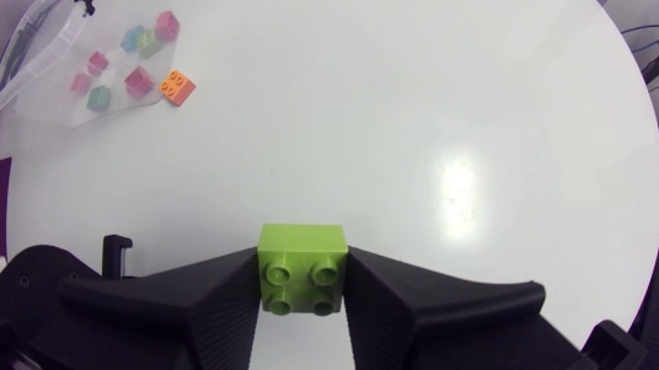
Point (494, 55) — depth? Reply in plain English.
Point (494, 55) sits 262 millimetres from the camera.
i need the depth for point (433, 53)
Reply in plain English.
The picture puts point (433, 53) at a depth of 269 millimetres.
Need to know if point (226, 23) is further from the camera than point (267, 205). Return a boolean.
True
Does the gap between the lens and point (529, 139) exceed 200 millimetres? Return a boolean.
True
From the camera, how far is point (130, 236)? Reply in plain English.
In camera coordinates, point (130, 236) has a depth of 272 millimetres.
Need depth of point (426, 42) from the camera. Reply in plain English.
Measured from the camera, point (426, 42) is 272 millimetres away.
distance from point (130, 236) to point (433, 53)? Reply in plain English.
Measured point to point, point (130, 236) and point (433, 53) are 411 millimetres apart.
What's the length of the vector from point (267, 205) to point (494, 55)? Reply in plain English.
The distance of point (267, 205) from point (494, 55) is about 307 millimetres.
